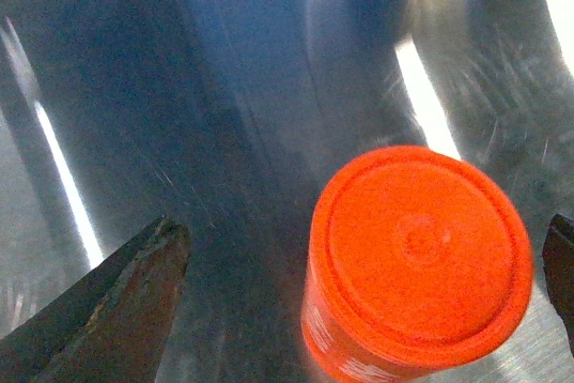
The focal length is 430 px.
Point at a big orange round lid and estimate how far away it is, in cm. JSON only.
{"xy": [420, 249], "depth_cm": 8.7}
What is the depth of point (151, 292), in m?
0.082
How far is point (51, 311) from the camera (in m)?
0.068
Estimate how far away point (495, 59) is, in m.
0.256
